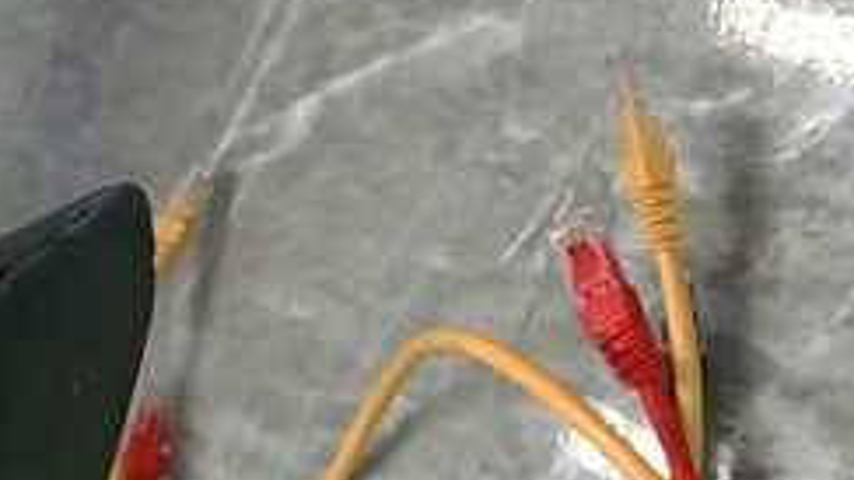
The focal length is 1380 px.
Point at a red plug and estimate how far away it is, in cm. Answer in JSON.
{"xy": [607, 303], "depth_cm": 31.8}
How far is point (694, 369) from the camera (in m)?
0.316
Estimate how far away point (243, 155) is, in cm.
45.5
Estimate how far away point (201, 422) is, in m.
0.441
